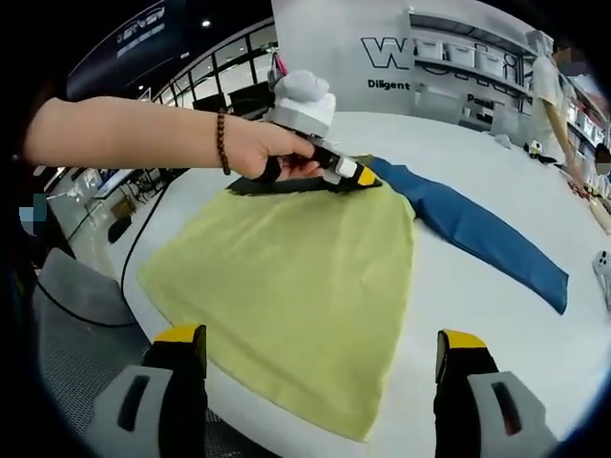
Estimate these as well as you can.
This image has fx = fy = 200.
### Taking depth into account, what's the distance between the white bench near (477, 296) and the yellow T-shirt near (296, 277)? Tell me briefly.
Going straight from the white bench near (477, 296) to the yellow T-shirt near (296, 277) covers 19.1 centimeters.

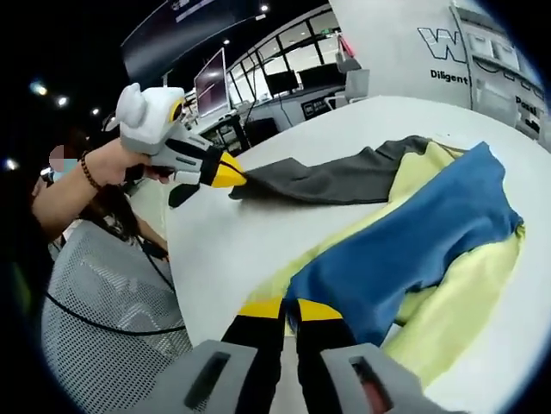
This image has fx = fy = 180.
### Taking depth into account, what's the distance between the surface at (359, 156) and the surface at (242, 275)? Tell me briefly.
Going straight from the surface at (359, 156) to the surface at (242, 275) covers 26.0 centimeters.

